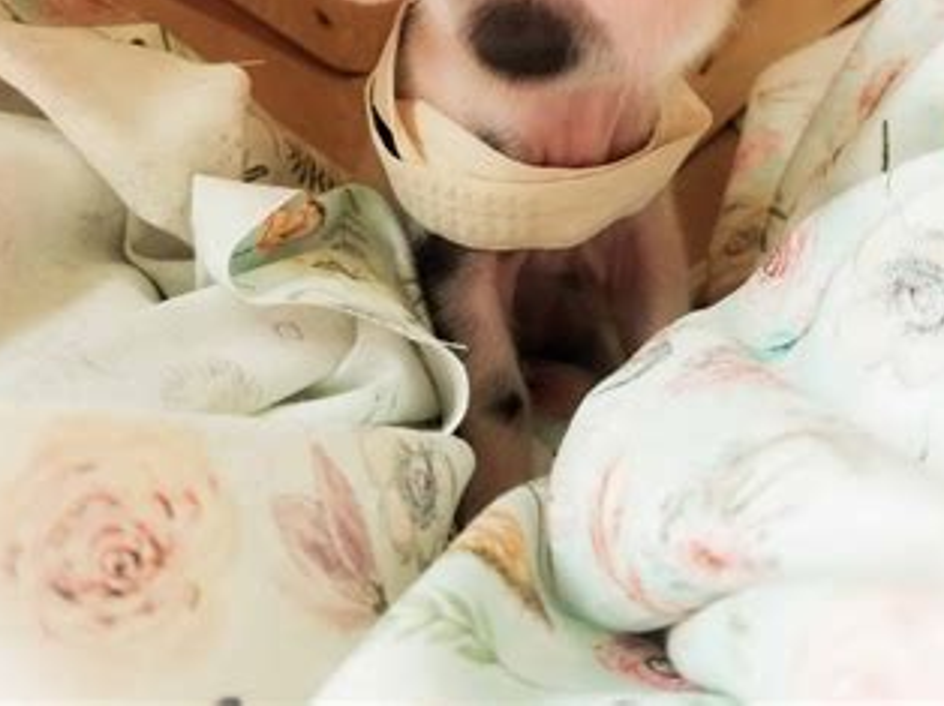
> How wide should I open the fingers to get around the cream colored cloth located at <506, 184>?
roughly 79 millimetres
